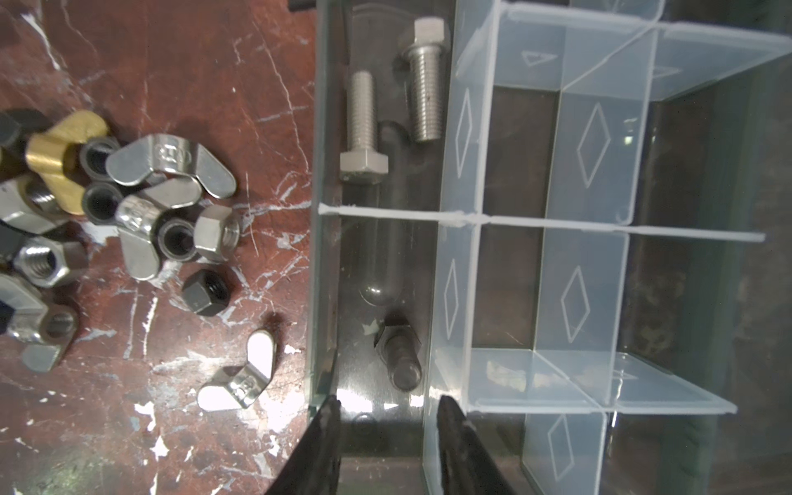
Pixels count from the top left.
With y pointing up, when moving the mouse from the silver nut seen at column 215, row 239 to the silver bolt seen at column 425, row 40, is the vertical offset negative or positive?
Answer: Positive.
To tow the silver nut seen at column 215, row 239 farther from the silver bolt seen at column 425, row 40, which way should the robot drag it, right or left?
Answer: Left.
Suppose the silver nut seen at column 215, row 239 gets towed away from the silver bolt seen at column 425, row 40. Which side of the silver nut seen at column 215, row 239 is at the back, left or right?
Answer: Right.
